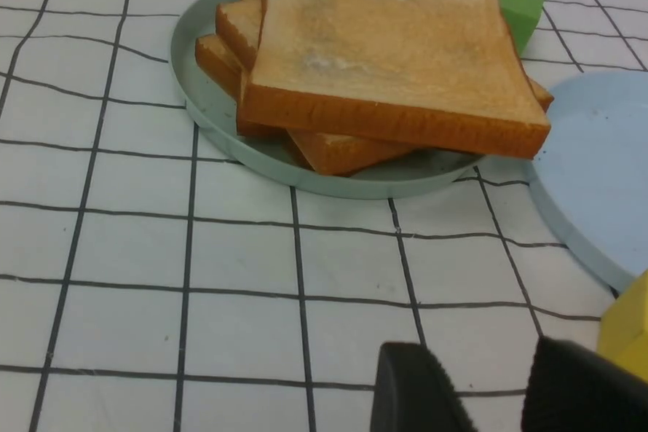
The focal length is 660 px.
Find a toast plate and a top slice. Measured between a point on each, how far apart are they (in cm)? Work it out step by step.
Toast plate: at (418, 173), depth ≈ 33.1 cm
Top slice: at (389, 63), depth ≈ 30.2 cm
Offset across the image ≈ 5.2 cm
Depth offset = 33.1 - 30.2 = 2.9 cm
Straight-line distance = √(offset across the image² + depth offset²) = √(5.2² + 2.9²) = 6.0 cm
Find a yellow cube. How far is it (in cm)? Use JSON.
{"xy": [645, 322], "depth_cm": 24.4}
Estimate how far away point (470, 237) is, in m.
0.316
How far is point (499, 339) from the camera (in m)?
0.277
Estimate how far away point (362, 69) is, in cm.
29.5
